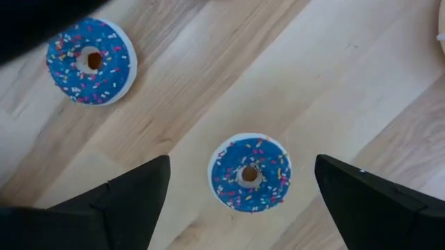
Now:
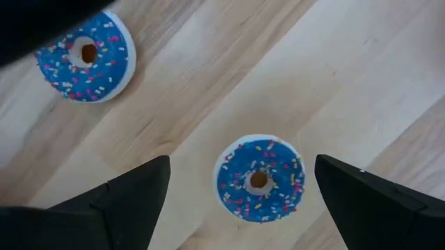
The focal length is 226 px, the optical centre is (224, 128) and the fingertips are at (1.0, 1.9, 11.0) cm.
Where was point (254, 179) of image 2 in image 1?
[245, 173]
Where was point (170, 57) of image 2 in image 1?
[168, 63]
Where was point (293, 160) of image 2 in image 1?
[279, 156]
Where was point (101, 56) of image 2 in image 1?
[106, 64]
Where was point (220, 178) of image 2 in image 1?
[214, 173]
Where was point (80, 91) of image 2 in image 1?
[87, 95]
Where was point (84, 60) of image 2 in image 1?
[90, 66]
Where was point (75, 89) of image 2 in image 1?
[83, 93]
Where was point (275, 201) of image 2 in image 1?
[264, 193]
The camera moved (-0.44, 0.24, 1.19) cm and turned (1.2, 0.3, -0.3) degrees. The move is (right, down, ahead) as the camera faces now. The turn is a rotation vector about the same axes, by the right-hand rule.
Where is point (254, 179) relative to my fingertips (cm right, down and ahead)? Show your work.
Same point in image 1: (245, 173)
Lens distortion: small, but the point shifts too little to triangulate reliably
Depth by eye: about 11.3 cm
Right of the camera = (x - centre x) * depth / focal length = (254 - 224) * 11.3 / 226 = 1.5 cm
Down from the camera = (y - centre y) * depth / focal length = (179 - 128) * 11.3 / 226 = 2.6 cm
Offset = (right, down, depth) - fingertips = (1.5, 2.6, 11.3) - (1.0, 1.9, 11.0) = (0.5, 0.7, 0.3) cm
Between the fingers? yes
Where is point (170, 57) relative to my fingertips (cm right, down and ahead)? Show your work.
Same point in image 1: (168, 63)
Lens distortion: small
Corrected for the turn = (168, 63) rotated by (-1.2, -0.3, 0.3) degrees = (167, 68)
Shift in y = 68 - 57 = 11 px
Pixels from centre = 68 - 128 = -60 px
Depth = (focal length * move down - pixels from centre * move ahead) / shift = (226 * 0.24 - (-60) * 1.19) / 11 = (54.24 - (-71.4)) / 11 = 125.64 / 11 = 11.4 cm
Right of the camera = (x - centre x) * depth / focal length = (170 - 224) * 11.4 / 226 = -2.7 cm
Down from the camera = (y - centre y) * depth / focal length = (57 - 128) * 11.4 / 226 = -3.6 cm
Offset = (right, down, depth) - fingertips = (-2.7, -3.6, 11.4) - (1.0, 1.9, 11.0) = (-3.7, -5.5, 0.4) cm
Between the fingers? no
